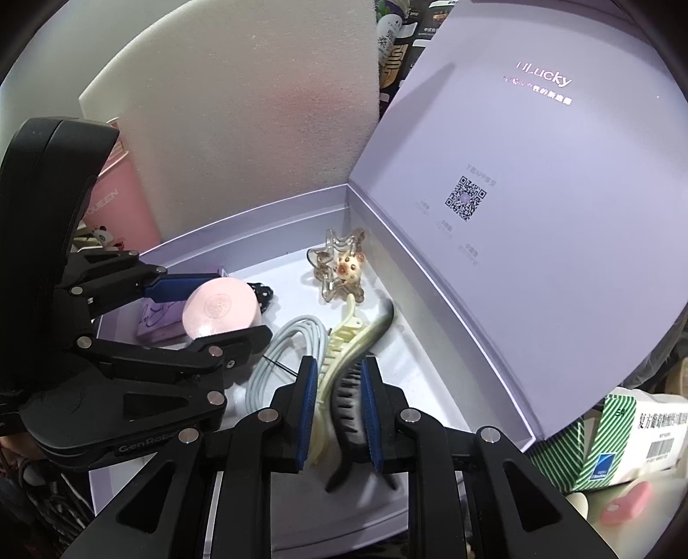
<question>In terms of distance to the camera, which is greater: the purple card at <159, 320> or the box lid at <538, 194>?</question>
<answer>The purple card is further away.</answer>
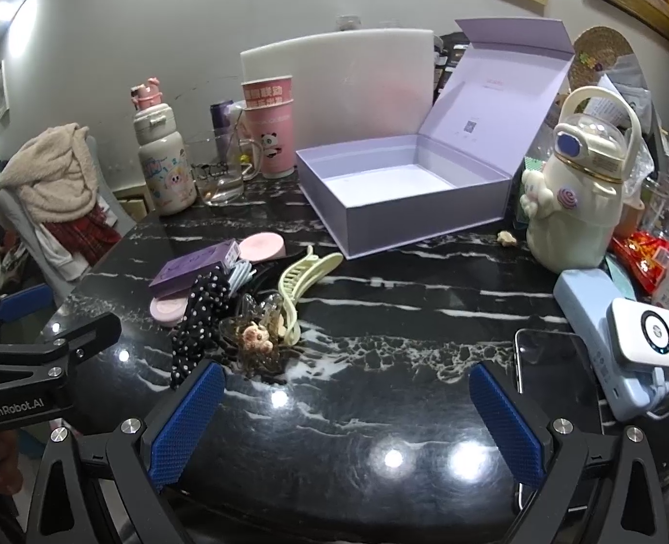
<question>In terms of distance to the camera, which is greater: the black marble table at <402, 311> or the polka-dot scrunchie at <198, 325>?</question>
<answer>The black marble table is further away.</answer>
